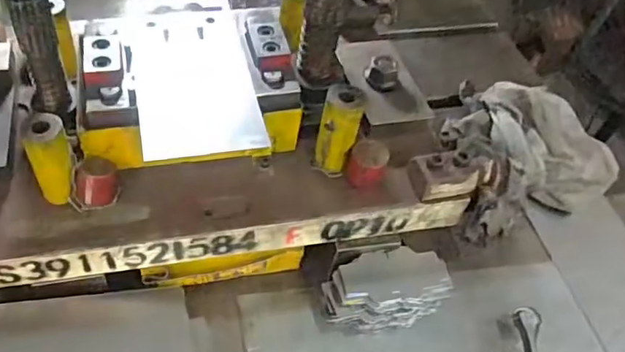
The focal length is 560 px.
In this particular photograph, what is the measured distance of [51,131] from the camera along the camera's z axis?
50.0 cm

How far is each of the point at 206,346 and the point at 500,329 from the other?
0.345m

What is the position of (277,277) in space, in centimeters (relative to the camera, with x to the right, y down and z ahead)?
(-4.6, 12.6, 69.4)

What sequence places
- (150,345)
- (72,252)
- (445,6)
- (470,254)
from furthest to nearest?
1. (445,6)
2. (470,254)
3. (150,345)
4. (72,252)

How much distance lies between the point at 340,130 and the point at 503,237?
0.319 metres

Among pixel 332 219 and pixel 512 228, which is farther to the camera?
pixel 512 228

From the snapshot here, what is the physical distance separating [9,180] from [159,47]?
0.719 feet

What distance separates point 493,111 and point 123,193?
22.26 inches

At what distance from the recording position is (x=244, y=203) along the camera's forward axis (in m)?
0.597

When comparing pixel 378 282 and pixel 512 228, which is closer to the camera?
pixel 378 282

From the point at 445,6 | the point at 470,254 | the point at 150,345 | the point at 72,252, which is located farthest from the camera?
the point at 445,6

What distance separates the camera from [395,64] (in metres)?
0.698

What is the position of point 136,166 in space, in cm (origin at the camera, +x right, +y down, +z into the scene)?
(-18.6, -1.0, 56.8)

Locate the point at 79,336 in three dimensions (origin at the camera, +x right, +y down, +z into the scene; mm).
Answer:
(-258, 177, 585)

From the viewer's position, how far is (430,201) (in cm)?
63.6

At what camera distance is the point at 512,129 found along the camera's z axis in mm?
842

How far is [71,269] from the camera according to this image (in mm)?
542

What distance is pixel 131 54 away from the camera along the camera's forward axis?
0.591 metres

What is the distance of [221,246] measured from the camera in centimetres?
58.5

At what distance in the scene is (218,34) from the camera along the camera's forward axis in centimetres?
63.0

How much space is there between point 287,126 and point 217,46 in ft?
0.392

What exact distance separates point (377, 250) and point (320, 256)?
0.085 metres

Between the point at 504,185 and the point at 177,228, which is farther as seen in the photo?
the point at 504,185
